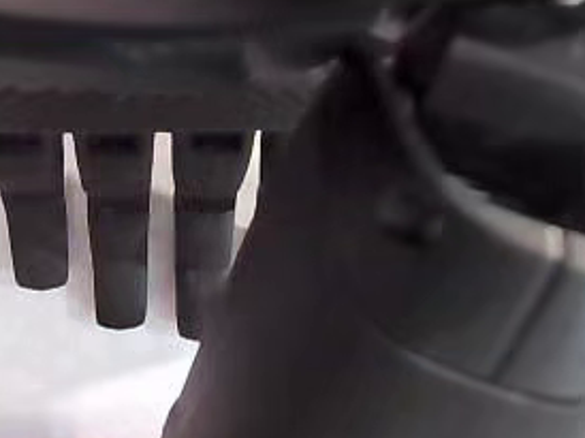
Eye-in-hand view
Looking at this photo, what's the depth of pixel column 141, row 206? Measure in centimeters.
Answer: 16.5 cm.
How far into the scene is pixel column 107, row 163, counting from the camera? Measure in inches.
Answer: 5.9 in.
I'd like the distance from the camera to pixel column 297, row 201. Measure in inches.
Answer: 2.4 in.
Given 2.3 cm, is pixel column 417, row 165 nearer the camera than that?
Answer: No.
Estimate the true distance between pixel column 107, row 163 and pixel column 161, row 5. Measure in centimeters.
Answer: 10.4 cm.
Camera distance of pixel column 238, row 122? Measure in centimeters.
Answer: 9.3 cm.
